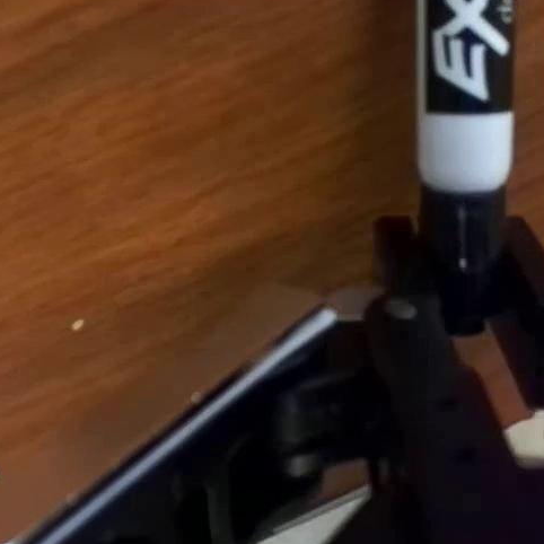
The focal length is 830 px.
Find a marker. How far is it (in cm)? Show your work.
Position in the image: (466, 90)
Edge pixels: (418, 35), (515, 35)
Span in pixels = 515 − 418 = 97 px
Actual span ≈ 1.6 cm
Depth = focal length × actual span ÷ span in pixels = 830 × 1.6 ÷ 97 = 13.7 cm
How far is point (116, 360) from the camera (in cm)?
17.7
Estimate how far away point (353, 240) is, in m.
0.175
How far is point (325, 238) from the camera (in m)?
0.174
